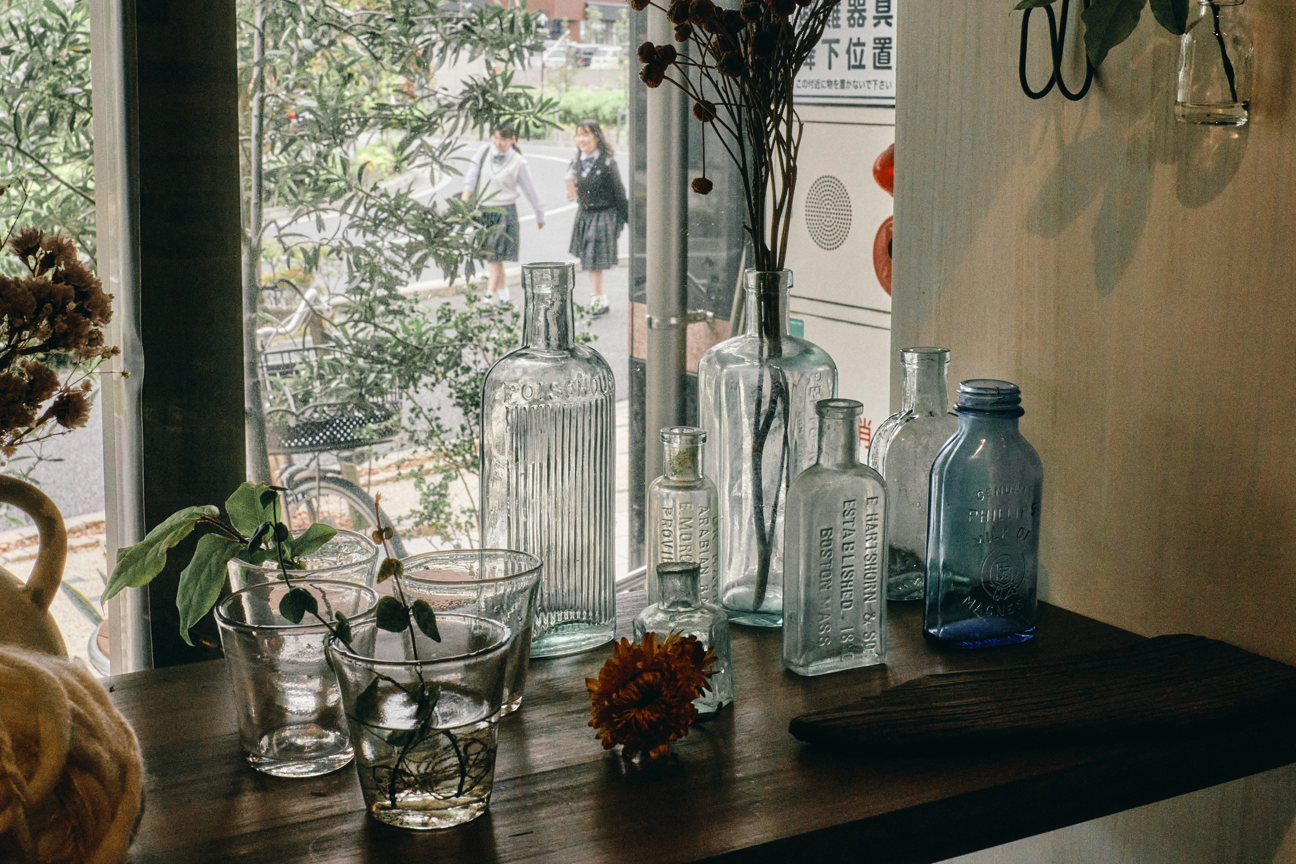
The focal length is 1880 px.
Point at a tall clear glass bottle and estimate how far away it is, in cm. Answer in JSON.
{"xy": [554, 465], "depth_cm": 103.8}
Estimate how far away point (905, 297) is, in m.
1.204
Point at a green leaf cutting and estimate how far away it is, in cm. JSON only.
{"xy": [153, 549], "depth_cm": 90.3}
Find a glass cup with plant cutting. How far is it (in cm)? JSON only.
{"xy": [424, 707], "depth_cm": 83.6}
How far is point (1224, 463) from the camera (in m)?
1.004
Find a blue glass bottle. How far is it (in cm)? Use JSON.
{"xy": [985, 523], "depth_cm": 103.0}
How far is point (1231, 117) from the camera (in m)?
0.970
